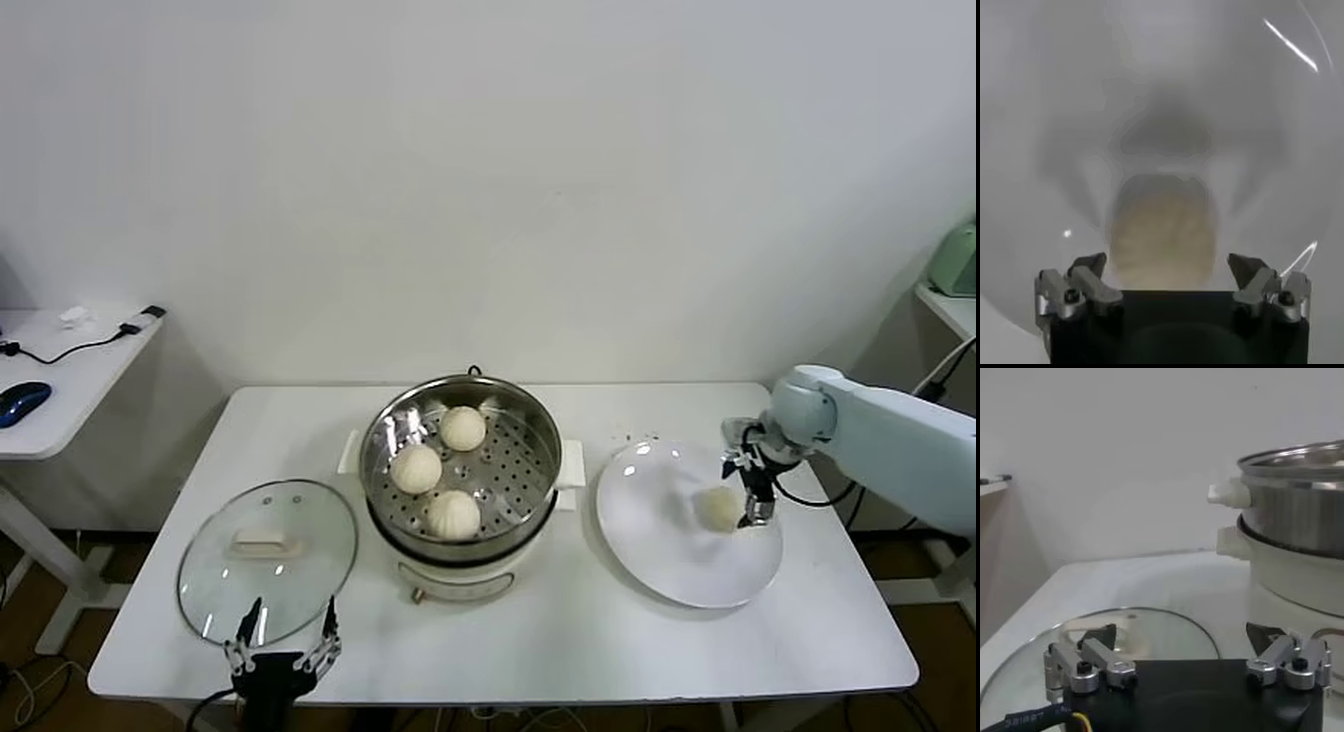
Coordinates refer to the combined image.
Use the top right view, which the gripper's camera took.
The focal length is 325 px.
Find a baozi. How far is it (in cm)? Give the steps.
Pixel: (1161, 231)
Endpoints: (1107, 231), (1215, 231)
Span in pixels = 1215 - 1107 = 108 px
Real span ≈ 8.8 cm
Depth = focal length × real span / span in pixels = 325 × 8.8 / 108 = 26.5 cm
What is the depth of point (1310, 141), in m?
0.27
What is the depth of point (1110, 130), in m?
0.25
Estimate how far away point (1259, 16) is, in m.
0.25
